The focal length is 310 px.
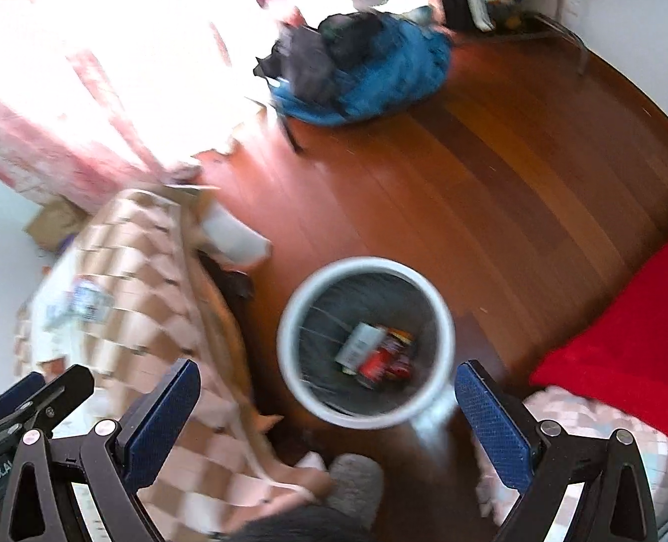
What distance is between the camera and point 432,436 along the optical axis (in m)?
0.580

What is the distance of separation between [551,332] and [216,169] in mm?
1185

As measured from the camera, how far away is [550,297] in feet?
2.003

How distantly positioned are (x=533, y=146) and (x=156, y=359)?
1071 millimetres

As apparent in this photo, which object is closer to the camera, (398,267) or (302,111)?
(398,267)

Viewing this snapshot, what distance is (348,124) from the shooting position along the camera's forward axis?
37.69 inches

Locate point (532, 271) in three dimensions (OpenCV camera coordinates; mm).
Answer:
(488, 0, 644)

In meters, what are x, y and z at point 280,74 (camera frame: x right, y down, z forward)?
(-0.173, -0.661, 0.873)

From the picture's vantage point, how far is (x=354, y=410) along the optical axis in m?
0.416

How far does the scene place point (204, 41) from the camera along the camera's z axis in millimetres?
731

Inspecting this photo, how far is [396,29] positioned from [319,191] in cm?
57.7

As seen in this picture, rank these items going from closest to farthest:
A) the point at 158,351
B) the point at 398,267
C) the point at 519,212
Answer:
the point at 158,351
the point at 398,267
the point at 519,212

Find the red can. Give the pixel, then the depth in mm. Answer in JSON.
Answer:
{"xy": [378, 364], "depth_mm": 574}

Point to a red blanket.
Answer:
(627, 334)

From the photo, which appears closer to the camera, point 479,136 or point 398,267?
point 398,267

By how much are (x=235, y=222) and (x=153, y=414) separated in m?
0.733

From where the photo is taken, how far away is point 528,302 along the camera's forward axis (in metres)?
0.625

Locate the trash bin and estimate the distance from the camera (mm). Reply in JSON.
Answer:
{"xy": [291, 328], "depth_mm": 462}

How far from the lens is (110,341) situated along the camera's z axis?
34.0 cm

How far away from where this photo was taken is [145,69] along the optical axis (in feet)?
2.180
